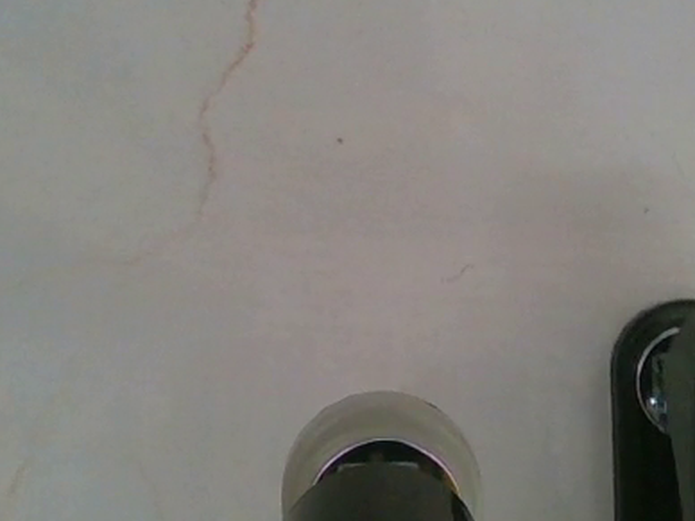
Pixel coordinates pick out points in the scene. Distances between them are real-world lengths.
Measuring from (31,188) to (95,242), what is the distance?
28mm

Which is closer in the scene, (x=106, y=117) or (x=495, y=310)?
(x=495, y=310)

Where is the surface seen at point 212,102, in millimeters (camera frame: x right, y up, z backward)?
(-39, 46, -211)

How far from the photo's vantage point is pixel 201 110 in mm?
212

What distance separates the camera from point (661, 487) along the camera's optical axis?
0.521 ft

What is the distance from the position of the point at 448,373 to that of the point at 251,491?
0.06m

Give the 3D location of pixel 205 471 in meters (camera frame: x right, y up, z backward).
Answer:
(-0.039, -0.059, -0.193)

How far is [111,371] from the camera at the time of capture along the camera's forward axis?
0.20m

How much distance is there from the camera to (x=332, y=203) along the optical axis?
0.655 ft

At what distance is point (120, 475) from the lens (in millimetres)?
197

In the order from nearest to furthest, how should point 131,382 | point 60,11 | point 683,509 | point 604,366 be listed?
point 683,509
point 604,366
point 131,382
point 60,11

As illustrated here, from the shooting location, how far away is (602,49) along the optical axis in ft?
0.64

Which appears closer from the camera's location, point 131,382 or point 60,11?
point 131,382

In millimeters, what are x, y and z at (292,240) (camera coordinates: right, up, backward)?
(-15, 5, -200)

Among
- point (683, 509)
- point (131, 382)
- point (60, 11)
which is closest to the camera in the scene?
point (683, 509)

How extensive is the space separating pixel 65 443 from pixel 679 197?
18.3cm

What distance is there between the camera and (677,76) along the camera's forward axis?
189 mm

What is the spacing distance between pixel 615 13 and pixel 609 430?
0.11 metres

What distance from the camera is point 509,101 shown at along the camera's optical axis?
0.20 m

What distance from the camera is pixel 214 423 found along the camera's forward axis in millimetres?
195

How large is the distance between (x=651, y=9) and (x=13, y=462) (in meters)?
0.22

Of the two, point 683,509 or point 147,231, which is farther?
point 147,231

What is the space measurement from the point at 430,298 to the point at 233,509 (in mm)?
79
